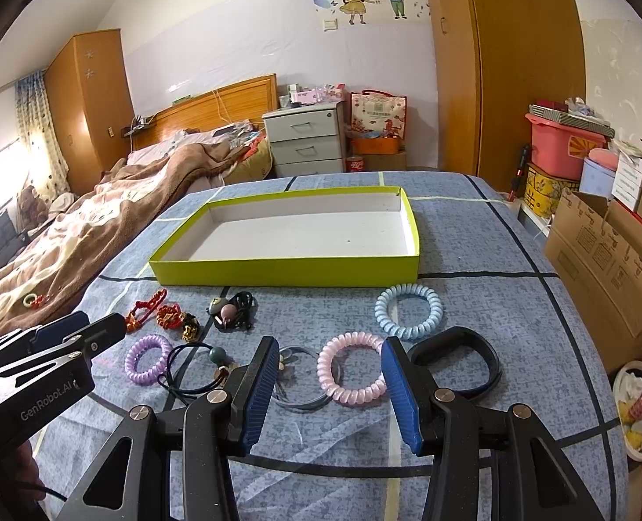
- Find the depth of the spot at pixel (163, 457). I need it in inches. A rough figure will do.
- about 2 in
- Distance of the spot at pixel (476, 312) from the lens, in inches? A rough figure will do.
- about 7 in
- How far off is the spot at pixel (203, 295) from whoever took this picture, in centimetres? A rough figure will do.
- about 25 cm
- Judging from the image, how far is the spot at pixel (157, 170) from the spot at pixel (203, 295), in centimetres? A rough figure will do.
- about 137 cm
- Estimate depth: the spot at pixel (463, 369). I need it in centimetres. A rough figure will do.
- about 15 cm
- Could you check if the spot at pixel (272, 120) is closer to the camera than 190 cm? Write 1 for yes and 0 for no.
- 1
